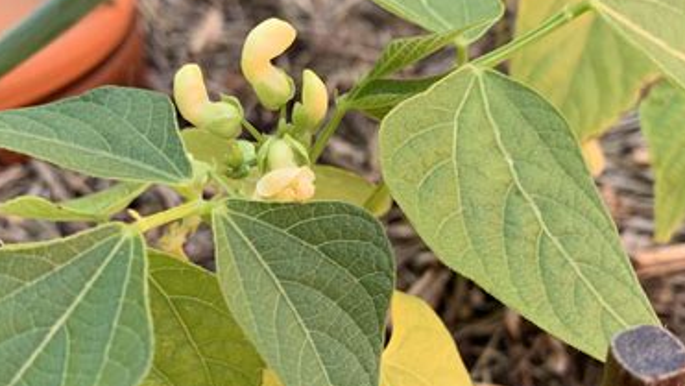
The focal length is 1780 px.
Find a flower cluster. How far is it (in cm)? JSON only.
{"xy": [272, 95], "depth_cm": 36.7}
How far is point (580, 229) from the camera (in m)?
0.338
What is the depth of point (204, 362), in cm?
34.4
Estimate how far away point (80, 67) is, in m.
0.590
